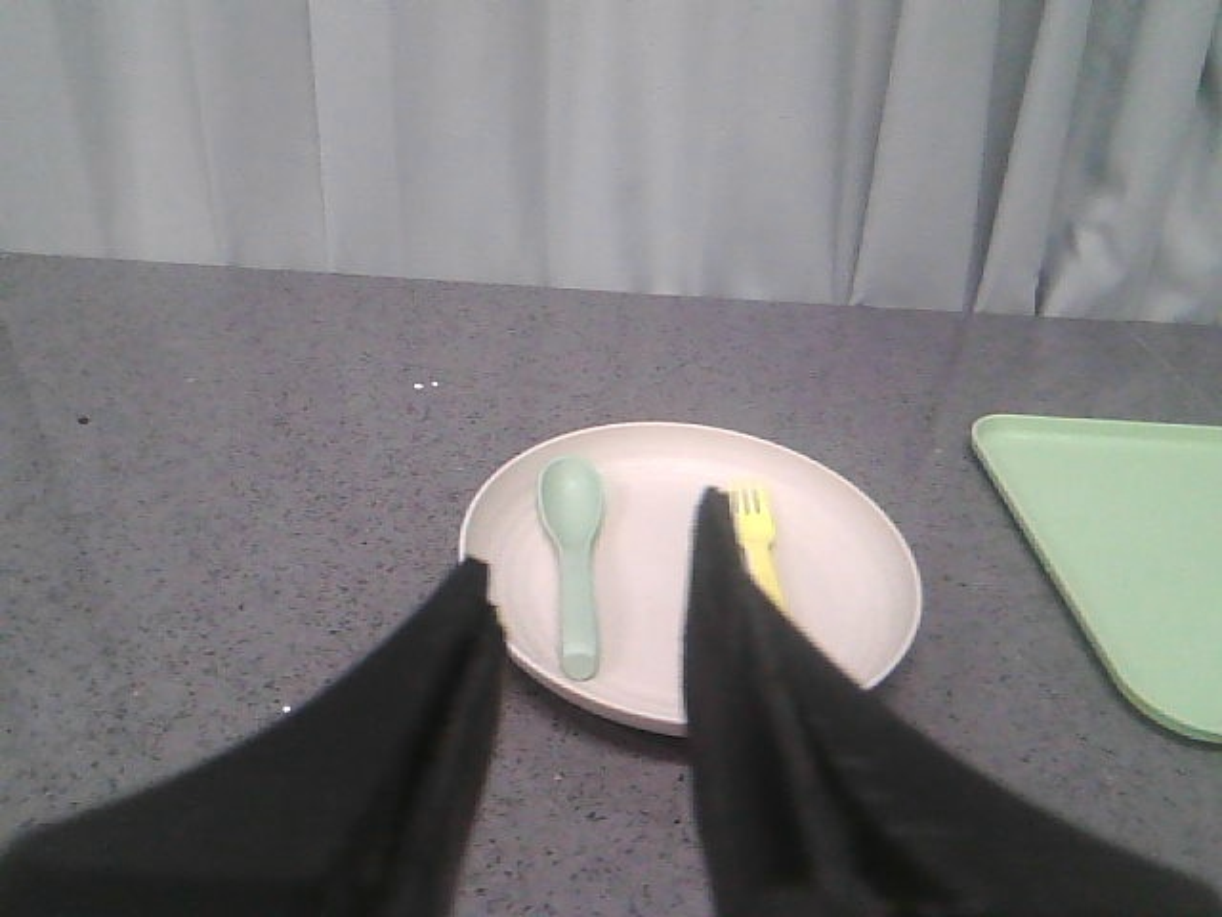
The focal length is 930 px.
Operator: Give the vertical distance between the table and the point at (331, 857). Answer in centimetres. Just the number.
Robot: 26.6
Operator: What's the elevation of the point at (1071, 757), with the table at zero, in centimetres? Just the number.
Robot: 0.0
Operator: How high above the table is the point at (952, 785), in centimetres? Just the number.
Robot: 26.2
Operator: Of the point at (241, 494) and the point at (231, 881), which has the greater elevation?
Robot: point at (231, 881)
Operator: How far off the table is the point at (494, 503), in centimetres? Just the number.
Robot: 2.3
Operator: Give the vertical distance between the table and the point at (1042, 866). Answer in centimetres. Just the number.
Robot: 26.6
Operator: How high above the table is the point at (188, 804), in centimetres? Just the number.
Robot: 26.3
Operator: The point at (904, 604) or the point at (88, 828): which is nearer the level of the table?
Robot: point at (904, 604)
